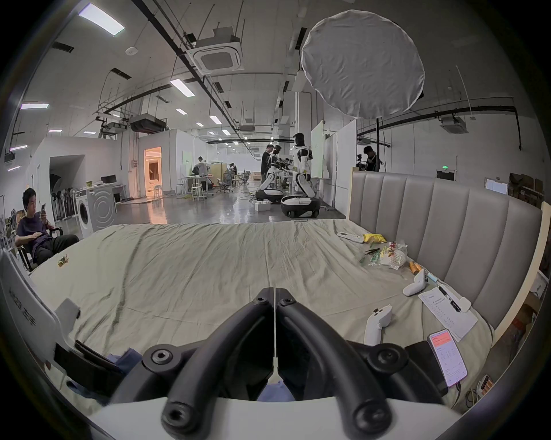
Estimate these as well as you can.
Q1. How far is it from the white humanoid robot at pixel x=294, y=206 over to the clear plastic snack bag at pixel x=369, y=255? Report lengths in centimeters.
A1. Approximately 233.6 centimetres

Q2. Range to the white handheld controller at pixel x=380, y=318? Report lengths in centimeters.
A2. Approximately 26.4 centimetres

